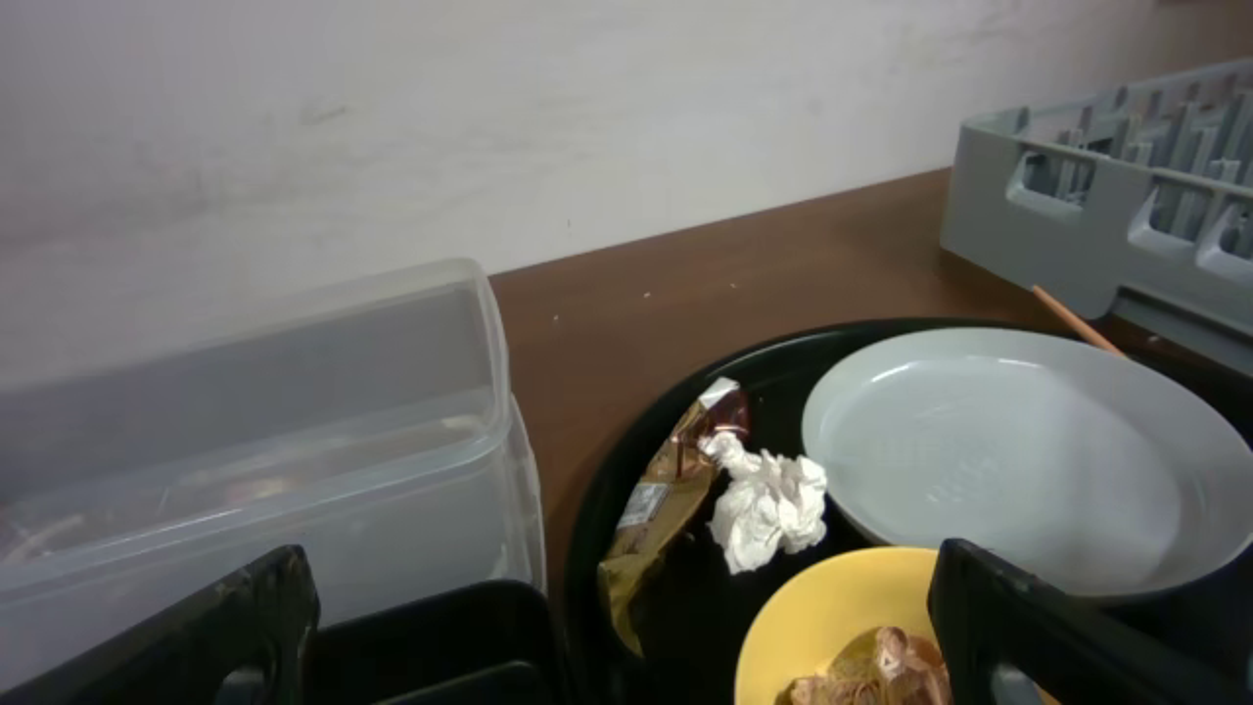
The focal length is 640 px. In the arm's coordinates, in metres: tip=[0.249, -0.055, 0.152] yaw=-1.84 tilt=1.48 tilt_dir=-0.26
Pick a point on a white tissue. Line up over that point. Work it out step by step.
White tissue: at (768, 510)
Going straight down, the gripper lands: below the image
Gap right in the image ≈ 0.046 m
Gap up in the image ≈ 0.133 m
Image right, in the arm's axes = (cos(yaw), sin(yaw)) = (cos(-1.84), sin(-1.84)) = (-0.266, -0.964)
Image up, in the arm's axes = (-sin(yaw), cos(yaw)) = (0.964, -0.266)
Move = gap right × image right + gap up × image up = 0.046 × (-0.266, -0.964) + 0.133 × (0.964, -0.266) = (0.116, -0.080) m
Goal = tip + move = (0.249, -0.055) + (0.116, -0.080) = (0.365, -0.135) m
Distance to move = √(0.116² + (-0.080)²) = 0.141 m
Lined up already (within 0.02 m)? 0.141 ≥ 0.02, so no
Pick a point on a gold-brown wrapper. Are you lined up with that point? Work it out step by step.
Gold-brown wrapper: at (680, 472)
Going straight down, the gripper lands: below the image
Gap right in the image ≈ 0.010 m
Gap up in the image ≈ 0.174 m
Image right, in the arm's axes = (cos(yaw), sin(yaw)) = (cos(-1.84), sin(-1.84)) = (-0.266, -0.964)
Image up, in the arm's axes = (-sin(yaw), cos(yaw)) = (0.964, -0.266)
Move = gap right × image right + gap up × image up = 0.010 × (-0.266, -0.964) + 0.174 × (0.964, -0.266) = (0.165, -0.056) m
Goal = tip + move = (0.249, -0.055) + (0.165, -0.056) = (0.414, -0.111) m
Distance to move = √(0.165² + (-0.056)²) = 0.174 m
Lined up (within 0.02 m)? 0.174 ≥ 0.02, so no
